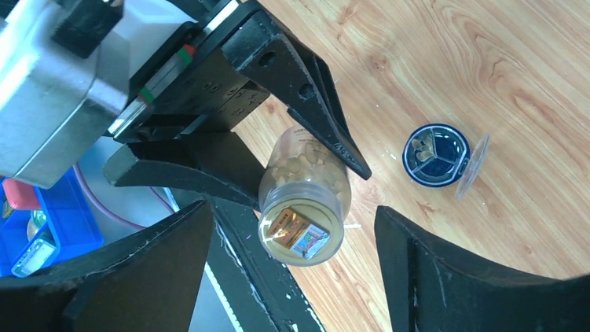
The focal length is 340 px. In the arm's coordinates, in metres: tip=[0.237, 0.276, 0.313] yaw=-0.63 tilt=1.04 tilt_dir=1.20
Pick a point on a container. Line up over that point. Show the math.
Container: pixel (305, 185)
Going straight down, the gripper lands at: (292, 210)
Error right in the image ≈ 0.001 m
Error up in the image ≈ 0.012 m
Image right, in the arm's axes = (cos(yaw), sin(yaw)) = (cos(-0.63), sin(-0.63)) = (0.808, -0.589)
Image up, in the arm's axes = (-sin(yaw), cos(yaw)) = (0.589, 0.808)
Move = error right × image right + error up × image up = 0.001 × (0.808, -0.589) + 0.012 × (0.589, 0.808) = (0.008, 0.009) m
Goal = tip + move = (0.237, 0.276) + (0.008, 0.009) = (0.245, 0.285) m
Distance to move = √(0.008² + 0.009²) = 0.012 m
Lined up before the move (within 0.02 m)? 0.012 < 0.02, so yes
